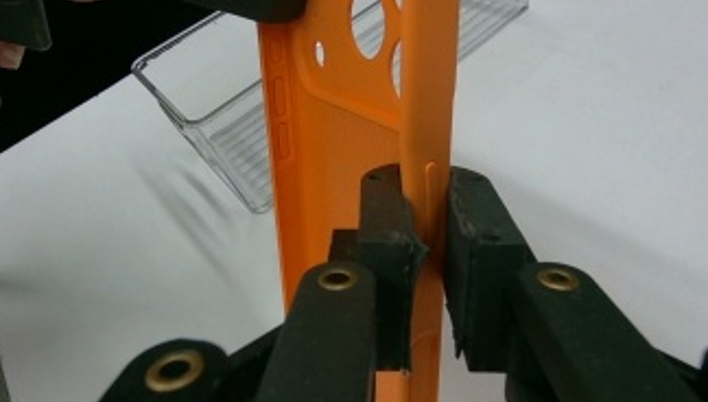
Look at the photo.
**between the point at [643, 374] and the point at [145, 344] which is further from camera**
the point at [145, 344]

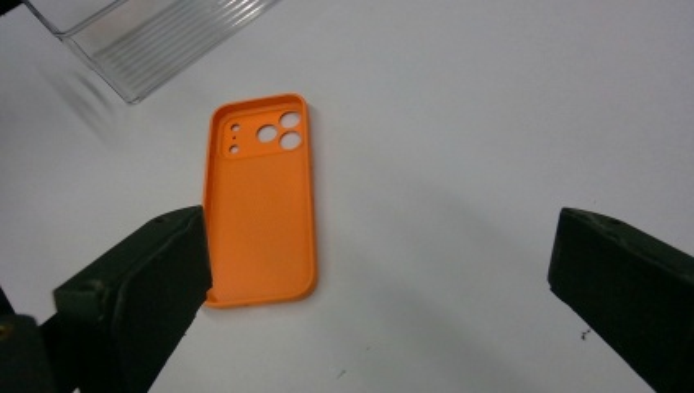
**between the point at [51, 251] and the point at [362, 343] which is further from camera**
the point at [51, 251]

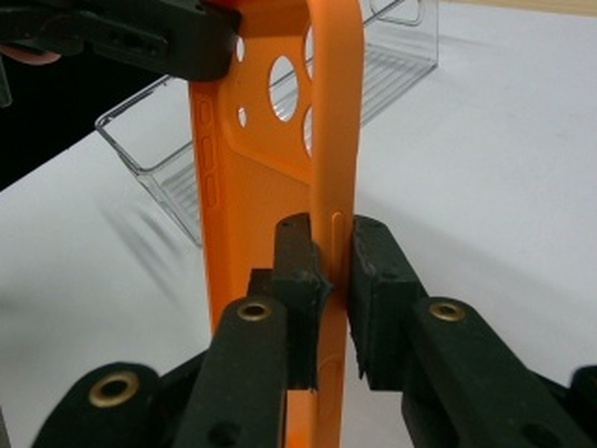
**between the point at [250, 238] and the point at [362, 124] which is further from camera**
the point at [362, 124]

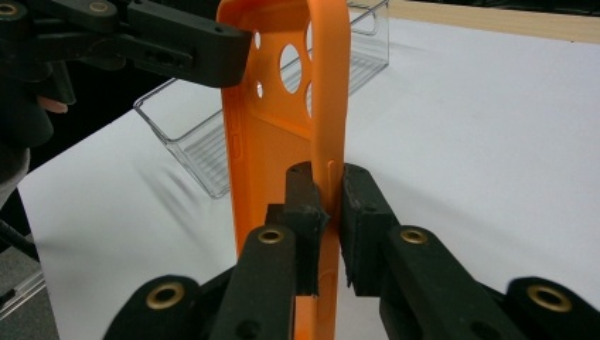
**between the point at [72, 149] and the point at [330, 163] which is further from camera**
the point at [72, 149]

